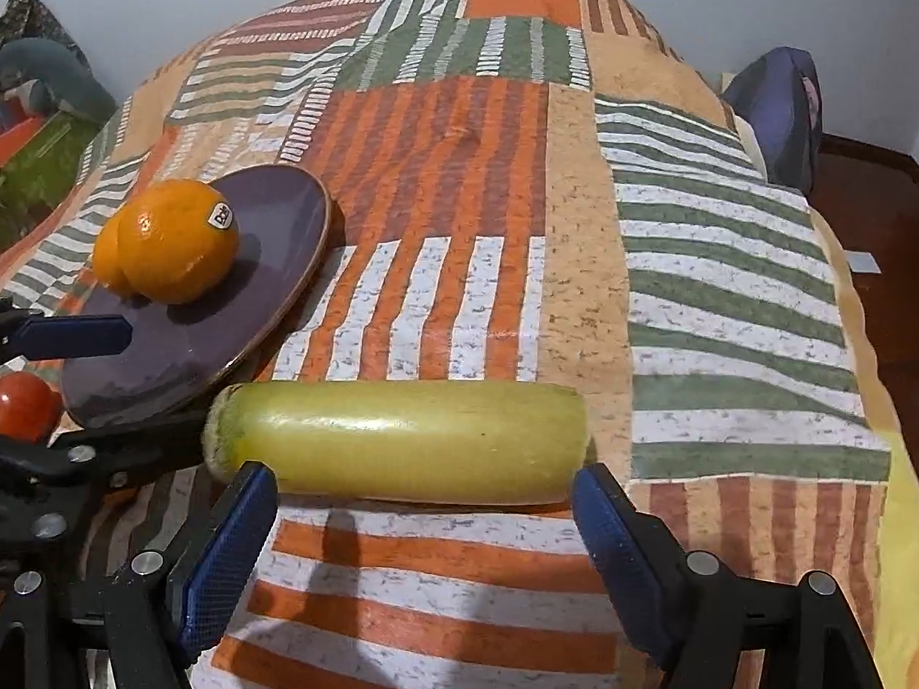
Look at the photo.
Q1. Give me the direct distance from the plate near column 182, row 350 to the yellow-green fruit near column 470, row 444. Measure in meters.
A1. ~0.166 meters

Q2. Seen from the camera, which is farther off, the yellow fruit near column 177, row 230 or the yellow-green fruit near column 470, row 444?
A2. the yellow fruit

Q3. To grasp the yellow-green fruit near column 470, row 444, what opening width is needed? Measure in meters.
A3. ~0.035 meters

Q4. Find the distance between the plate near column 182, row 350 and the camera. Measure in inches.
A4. ~8.4 inches

